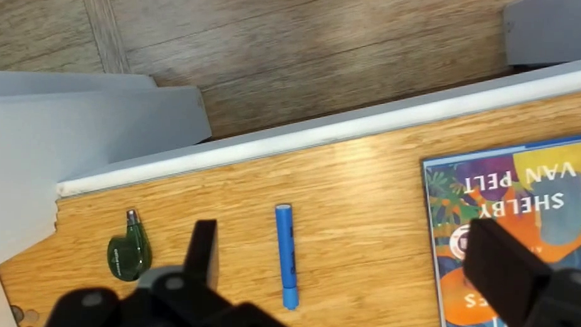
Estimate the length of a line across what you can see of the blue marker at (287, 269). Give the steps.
True span ≈ 12.3 cm
Edge pixels: (283, 204), (291, 310)
Span in the image = √((291 − 283)² + (310 − 204)²) = 106 px
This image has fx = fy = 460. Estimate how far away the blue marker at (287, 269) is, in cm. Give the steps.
Distance from the camera = focal length × true span / span in the image = 460 × 12.3 / 106 = 53.4 cm
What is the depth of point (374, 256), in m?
0.50
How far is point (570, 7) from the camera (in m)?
0.78
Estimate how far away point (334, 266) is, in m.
0.51
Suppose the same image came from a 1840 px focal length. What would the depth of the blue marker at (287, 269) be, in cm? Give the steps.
Distance from the camera = focal length × true span / span in the image = 1840 × 12.3 / 106 = 213.5 cm
